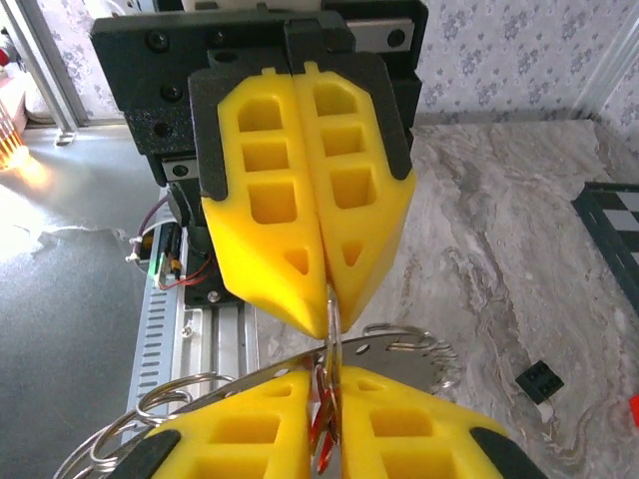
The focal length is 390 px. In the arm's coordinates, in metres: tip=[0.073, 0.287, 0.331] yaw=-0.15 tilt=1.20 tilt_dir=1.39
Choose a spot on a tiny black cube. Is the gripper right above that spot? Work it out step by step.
Tiny black cube: pixel (540, 383)
Going straight down, the gripper lands at: (325, 387)
Error right in the image ≈ 0.247 m
Error up in the image ≈ 0.127 m
Image right, in the arm's axes = (cos(yaw), sin(yaw)) = (cos(-0.15), sin(-0.15)) = (0.989, -0.149)
Image up, in the arm's axes = (-sin(yaw), cos(yaw)) = (0.149, 0.989)
Move = error right · image right + error up · image up = 0.247 · (0.989, -0.149) + 0.127 · (0.149, 0.989) = (0.263, 0.089) m
Goal = tip + move = (0.073, 0.287) + (0.263, 0.089) = (0.336, 0.376) m
Length of the move = √(0.263² + 0.089²) = 0.278 m
Lined up (within 0.02 m)? 0.278 ≥ 0.02, so no
